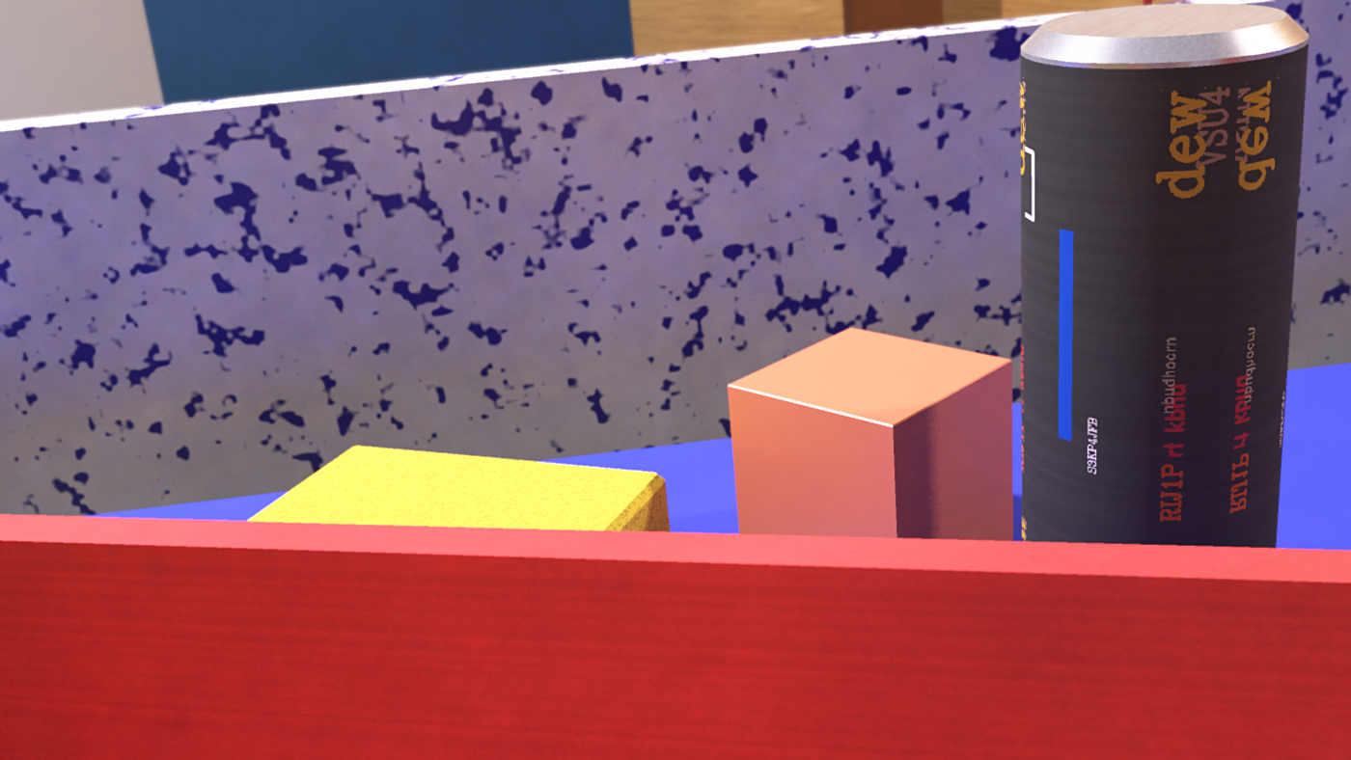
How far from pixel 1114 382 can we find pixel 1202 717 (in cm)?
9.3

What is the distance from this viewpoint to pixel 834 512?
34.4 cm

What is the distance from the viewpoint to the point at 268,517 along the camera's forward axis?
359mm

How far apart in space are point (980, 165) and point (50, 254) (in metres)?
0.320

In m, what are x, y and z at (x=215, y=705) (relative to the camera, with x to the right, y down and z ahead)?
(-0.078, 0.055, 0.246)

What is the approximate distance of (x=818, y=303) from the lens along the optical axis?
52.6 centimetres

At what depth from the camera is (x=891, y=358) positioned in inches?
14.30

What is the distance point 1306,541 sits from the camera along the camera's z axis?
1.177ft

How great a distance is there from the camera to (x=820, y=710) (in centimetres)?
22.0

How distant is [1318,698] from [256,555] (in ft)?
0.523

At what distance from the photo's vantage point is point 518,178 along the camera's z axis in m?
0.499

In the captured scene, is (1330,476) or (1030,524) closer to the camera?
(1030,524)

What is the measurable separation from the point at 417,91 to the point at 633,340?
0.115 meters

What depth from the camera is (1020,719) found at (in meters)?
0.212

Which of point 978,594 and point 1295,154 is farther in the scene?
point 1295,154

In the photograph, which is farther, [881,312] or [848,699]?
[881,312]

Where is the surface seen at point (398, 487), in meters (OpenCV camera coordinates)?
(-0.070, 0.027, 0.369)
